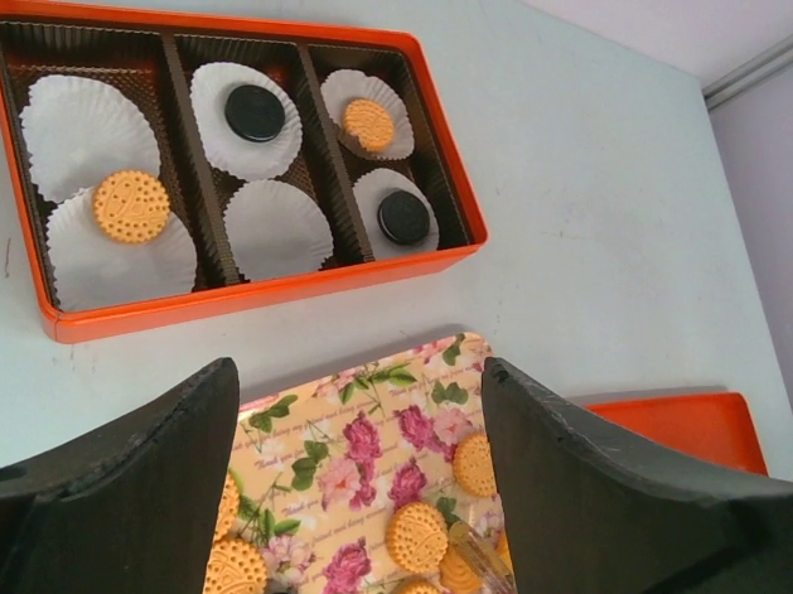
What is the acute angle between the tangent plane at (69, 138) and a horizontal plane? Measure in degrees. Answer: 17
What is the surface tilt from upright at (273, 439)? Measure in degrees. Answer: 89
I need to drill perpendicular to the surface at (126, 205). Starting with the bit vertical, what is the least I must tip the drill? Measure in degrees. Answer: 25
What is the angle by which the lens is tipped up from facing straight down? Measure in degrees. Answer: 35
